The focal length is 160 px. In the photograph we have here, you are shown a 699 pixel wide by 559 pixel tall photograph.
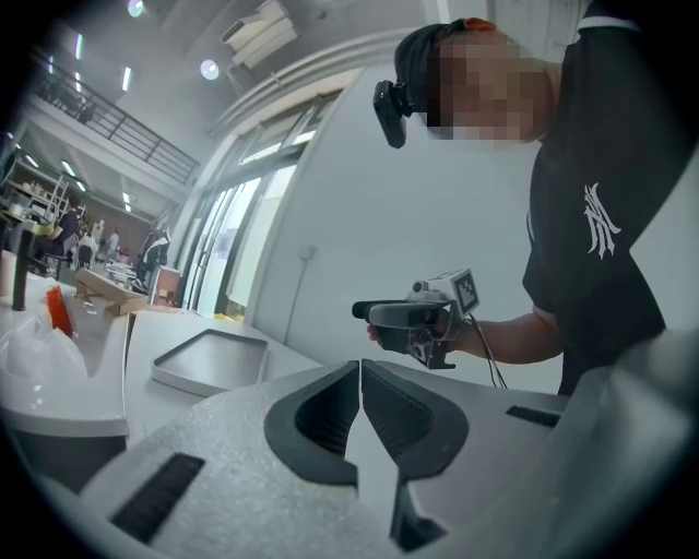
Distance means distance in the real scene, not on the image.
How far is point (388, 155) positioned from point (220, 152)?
15.064 ft

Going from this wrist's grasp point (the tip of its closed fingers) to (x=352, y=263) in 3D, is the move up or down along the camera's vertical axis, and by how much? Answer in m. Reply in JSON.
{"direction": "up", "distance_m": 0.131}

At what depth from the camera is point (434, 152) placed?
0.806m

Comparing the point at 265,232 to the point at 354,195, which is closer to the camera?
the point at 354,195

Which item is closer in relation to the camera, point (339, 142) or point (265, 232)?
point (339, 142)

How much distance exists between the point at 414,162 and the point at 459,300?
989 mm

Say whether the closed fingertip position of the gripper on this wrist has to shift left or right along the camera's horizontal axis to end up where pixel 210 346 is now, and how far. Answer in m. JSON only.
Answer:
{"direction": "left", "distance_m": 0.483}

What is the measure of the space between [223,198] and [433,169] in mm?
2979

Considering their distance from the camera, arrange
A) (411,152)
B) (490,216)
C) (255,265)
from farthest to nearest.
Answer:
(255,265), (411,152), (490,216)

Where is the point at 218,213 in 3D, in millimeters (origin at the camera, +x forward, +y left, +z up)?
(2041, 2036, 1011)

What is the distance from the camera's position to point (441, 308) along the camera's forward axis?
0.688ft

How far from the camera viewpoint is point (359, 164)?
3.180ft

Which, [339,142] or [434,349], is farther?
[339,142]

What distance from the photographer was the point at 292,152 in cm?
168.8

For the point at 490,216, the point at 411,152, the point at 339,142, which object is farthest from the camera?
the point at 339,142

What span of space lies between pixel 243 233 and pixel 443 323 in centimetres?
212.8

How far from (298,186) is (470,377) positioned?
153.3 cm

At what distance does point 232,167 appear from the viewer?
2255 millimetres

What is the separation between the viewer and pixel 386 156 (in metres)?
0.914

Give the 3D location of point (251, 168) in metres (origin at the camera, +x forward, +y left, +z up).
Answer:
(1.992, 1.501, 1.669)

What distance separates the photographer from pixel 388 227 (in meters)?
0.809

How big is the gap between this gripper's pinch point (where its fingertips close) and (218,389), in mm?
352

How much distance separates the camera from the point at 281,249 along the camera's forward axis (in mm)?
1024

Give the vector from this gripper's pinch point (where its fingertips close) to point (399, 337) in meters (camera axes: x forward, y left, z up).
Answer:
(0.144, -0.070, -0.043)

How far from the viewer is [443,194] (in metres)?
0.740

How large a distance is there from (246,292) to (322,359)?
3.970ft

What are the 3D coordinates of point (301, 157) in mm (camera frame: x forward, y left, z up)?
(1172, 414, 1020)
